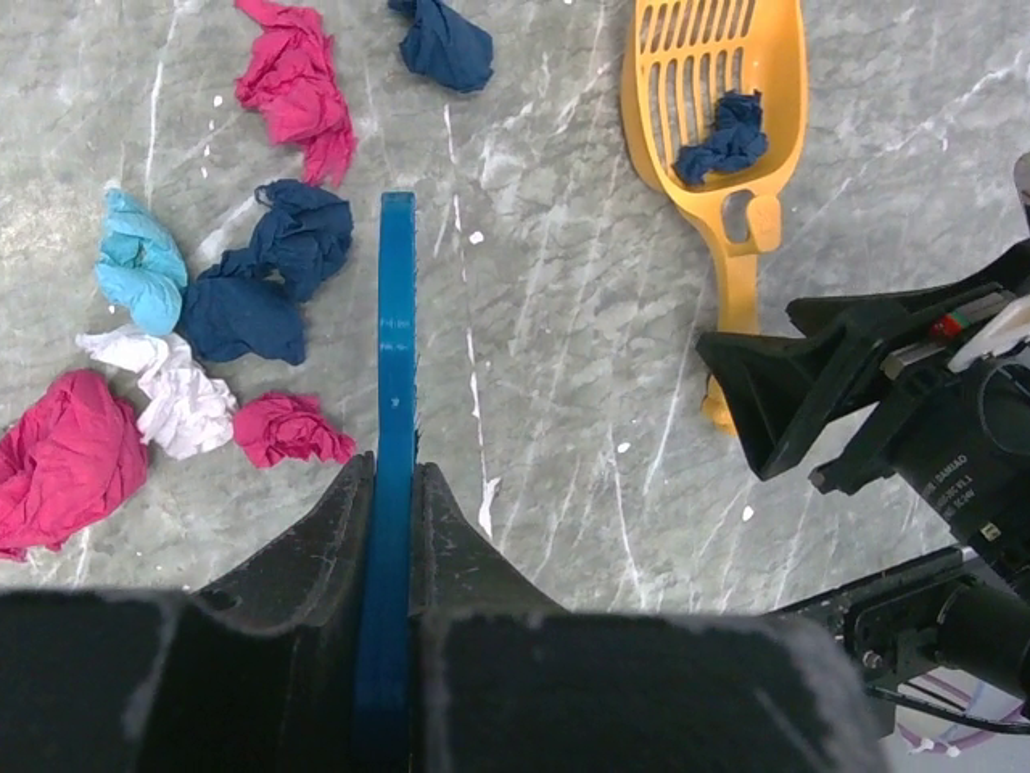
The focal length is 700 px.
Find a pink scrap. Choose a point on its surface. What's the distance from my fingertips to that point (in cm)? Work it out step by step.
Where the fingertips would meet: pixel (399, 472), depth ~ 14.9 cm
Pink scrap: pixel (285, 87), depth ~ 26.9 cm
Forward = object depth - fingertip depth = 26.9 - 14.9 = 12.0 cm
Right of the fingertips ~ -4.9 cm
Down from the fingertips ~ -13.5 cm
Distance = sqrt(forward**2 + right**2 + down**2) = sqrt(12.0**2 + (-4.9)**2 + (-13.5)**2) = 18.7 cm
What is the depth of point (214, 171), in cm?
28.7
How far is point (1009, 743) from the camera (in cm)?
55.0
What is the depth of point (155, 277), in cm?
26.1
